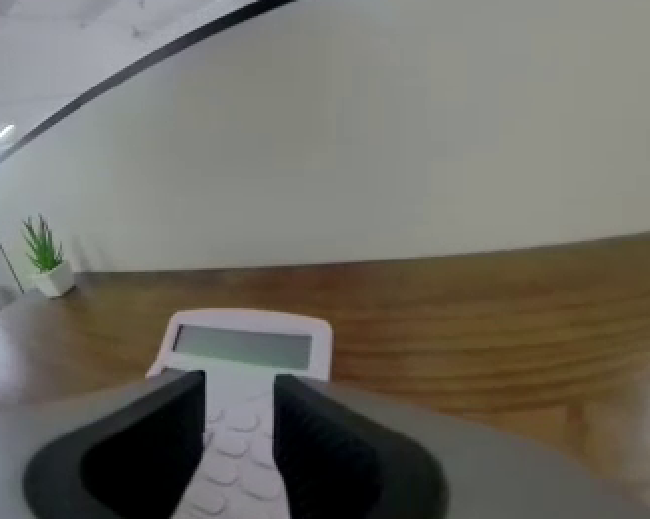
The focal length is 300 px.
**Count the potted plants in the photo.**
There is one potted plant.

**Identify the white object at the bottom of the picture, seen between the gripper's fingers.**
It is a white calculator.

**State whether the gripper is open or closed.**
The gripper is open, with a gap between its two fingers.

**From this vantage point, how far off is the spot at pixel (x=152, y=42), in metres?**
3.343 m

**Distance of the calculator at pixel (x=229, y=494) from the lens, in metres?**
0.114 m

